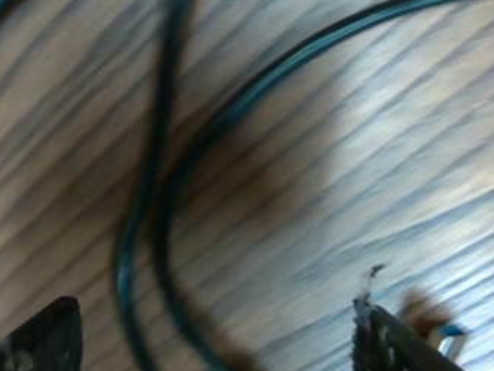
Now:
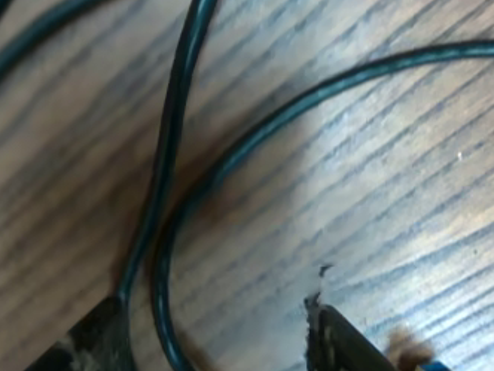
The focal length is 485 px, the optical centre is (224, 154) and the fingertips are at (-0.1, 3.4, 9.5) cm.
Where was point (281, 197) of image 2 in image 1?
[289, 151]
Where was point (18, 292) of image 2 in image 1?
[18, 253]
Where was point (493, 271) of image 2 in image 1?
out of view
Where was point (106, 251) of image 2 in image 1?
[106, 210]
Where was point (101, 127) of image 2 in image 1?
[99, 77]
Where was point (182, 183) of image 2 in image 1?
[182, 138]
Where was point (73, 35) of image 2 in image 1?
out of view
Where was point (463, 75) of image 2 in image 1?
[487, 14]
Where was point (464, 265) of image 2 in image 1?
[486, 223]
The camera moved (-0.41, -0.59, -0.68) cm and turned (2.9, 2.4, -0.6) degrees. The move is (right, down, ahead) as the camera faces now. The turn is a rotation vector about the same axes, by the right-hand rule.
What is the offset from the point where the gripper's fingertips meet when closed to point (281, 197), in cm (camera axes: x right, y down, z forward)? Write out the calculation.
In image 1: (289, 151)
Lens distortion: small
Without the rotation = (289, 151) rotated by (-2.9, -2.4, 0.6) degrees = (268, 176)
Parallax in y = 176 - 197 = -21 px
Pixels from centre = 176 - 154 = 22 px
Depth = (focal length * move down - pixels from centre * move ahead) / parallax = (485 * (-0.59) - 22 * (-0.68)) / (-21) = (-286.15 - (-14.96)) / (-21) = -271.19 / (-21) = 12.9 cm
Right of the camera = (x - centre x) * depth / focal length = (281 - 224) * 12.9 / 485 = 1.5 cm
Down from the camera = (y - centre y) * depth / focal length = (197 - 154) * 12.9 / 485 = 1.1 cm
Offset = (right, down, depth) - fingertips = (1.5, 1.1, 12.9) - (-0.1, 3.4, 9.5) = (1.6, -2.3, 3.4) cm
If I closed now, would that point be between the fingertips? no
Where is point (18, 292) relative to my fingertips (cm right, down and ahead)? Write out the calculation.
In image 1: (18, 253)
Lens distortion: small
Without the rotation = (18, 253) rotated by (-2.9, -2.4, 0.6) degrees = (-10, 279)
Parallax in x = -10 - 18 = -28 px
Pixels from centre = -10 - 224 = -234 px
Depth = (focal length * move right - pixels from centre * move ahead) / parallax = (485 * (-0.41) - (-234) * (-0.68)) / (-28) = (-198.85 - 159.12) / (-28) = -357.97 / (-28) = 12.8 cm
Right of the camera = (x - centre x) * depth / focal length = (18 - 224) * 12.8 / 485 = -5.4 cm
Down from the camera = (y - centre y) * depth / focal length = (292 - 154) * 12.8 / 485 = 3.6 cm
Offset = (right, down, depth) - fingertips = (-5.4, 3.6, 12.8) - (-0.1, 3.4, 9.5) = (-5.3, 0.2, 3.3) cm
If I closed now, would that point be between the fingertips? no
